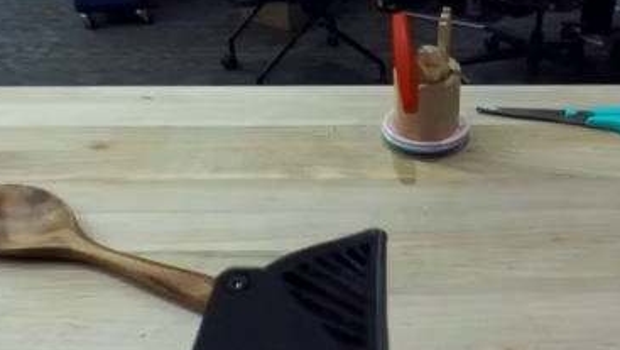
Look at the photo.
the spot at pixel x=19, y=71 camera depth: 300 centimeters
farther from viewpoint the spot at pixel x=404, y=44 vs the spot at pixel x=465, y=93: the spot at pixel x=465, y=93
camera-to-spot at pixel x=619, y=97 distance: 61 centimeters
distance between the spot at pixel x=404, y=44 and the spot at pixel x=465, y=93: 20 centimeters
